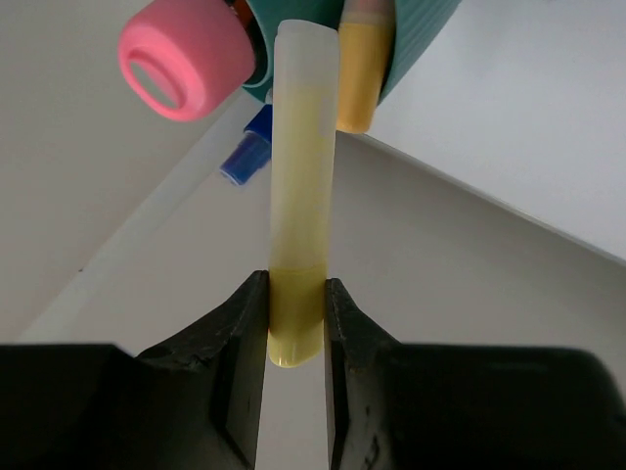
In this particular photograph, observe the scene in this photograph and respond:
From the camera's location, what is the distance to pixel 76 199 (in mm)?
345

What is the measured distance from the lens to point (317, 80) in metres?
0.118

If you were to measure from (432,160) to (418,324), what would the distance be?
139 millimetres

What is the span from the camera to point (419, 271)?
341mm

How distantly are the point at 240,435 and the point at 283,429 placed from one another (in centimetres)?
23.7

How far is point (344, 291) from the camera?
12.1cm

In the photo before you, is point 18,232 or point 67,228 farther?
point 67,228

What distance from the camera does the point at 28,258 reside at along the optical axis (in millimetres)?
335

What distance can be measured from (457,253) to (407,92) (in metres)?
0.147

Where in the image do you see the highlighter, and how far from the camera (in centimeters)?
(301,196), 12.5 centimeters

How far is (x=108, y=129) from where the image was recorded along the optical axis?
13.30 inches

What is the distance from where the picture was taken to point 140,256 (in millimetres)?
387

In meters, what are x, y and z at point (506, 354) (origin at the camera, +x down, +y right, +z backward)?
(0.010, 0.017, -0.033)

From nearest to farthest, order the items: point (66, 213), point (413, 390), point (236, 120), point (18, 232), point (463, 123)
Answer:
1. point (413, 390)
2. point (463, 123)
3. point (18, 232)
4. point (66, 213)
5. point (236, 120)

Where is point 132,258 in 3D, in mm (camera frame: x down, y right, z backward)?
(20, -183, -387)

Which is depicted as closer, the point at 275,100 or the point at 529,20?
the point at 275,100

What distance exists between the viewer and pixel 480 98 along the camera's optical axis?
0.247m

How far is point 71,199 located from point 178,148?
4.75 inches

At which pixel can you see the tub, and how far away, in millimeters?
[411, 39], 142 millimeters
